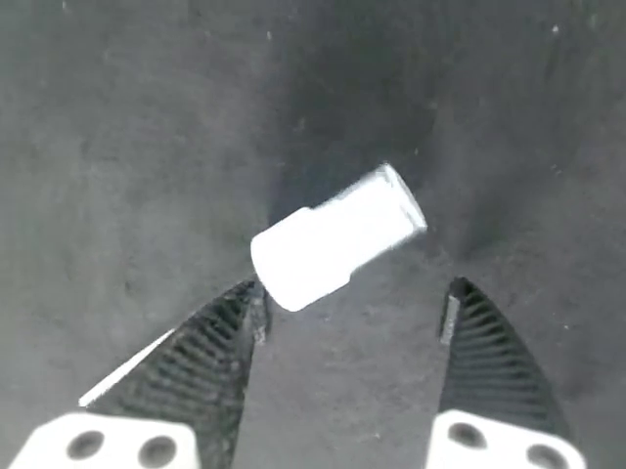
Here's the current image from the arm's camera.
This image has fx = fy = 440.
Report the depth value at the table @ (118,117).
11.1 cm

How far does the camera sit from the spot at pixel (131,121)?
11.1 cm

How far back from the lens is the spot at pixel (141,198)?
12.2 cm

